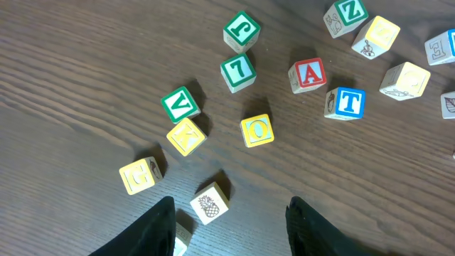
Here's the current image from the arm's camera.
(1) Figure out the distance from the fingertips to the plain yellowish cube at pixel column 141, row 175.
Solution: roughly 17 cm
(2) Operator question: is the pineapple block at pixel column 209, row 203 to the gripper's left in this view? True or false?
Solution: true
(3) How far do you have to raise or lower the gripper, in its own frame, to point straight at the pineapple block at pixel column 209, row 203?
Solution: down by 10 cm
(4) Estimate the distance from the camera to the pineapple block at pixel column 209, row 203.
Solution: roughly 24 cm
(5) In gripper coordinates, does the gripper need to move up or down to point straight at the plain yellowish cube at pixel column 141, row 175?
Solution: down
